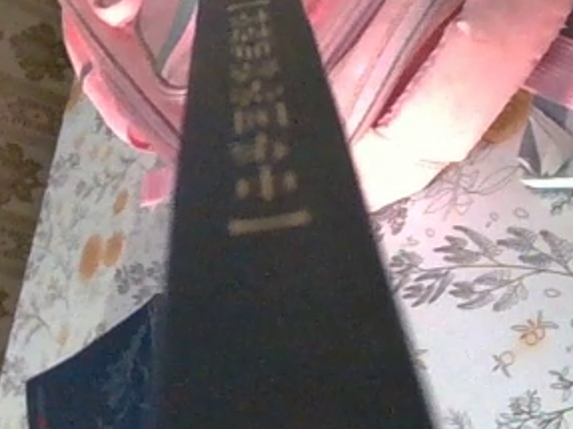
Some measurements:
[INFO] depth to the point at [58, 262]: 27.0 inches
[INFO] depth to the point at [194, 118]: 3.2 inches
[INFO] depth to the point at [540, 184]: 11.7 inches
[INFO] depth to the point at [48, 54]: 33.9 inches
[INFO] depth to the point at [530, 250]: 11.9 inches
